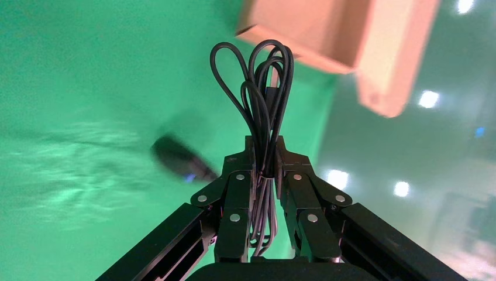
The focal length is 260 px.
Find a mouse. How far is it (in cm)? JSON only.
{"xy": [178, 160], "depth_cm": 33.9}
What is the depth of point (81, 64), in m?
0.275
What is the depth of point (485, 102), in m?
0.655
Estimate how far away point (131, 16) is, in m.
0.287
